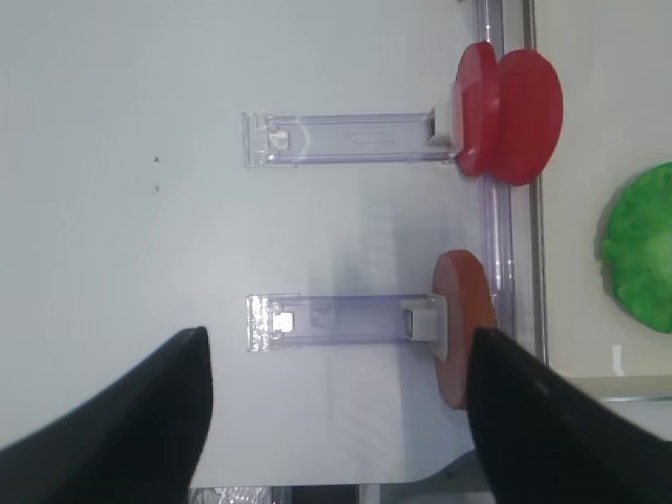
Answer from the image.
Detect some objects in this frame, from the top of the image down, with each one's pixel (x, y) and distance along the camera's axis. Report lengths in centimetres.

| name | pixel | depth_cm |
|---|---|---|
| red round disc | [477, 84] | 30.0 |
| red round disc | [530, 88] | 30.0 |
| clear plastic slider rail | [391, 138] | 36.7 |
| green round object | [637, 242] | 34.7 |
| orange-brown round disc | [459, 277] | 28.0 |

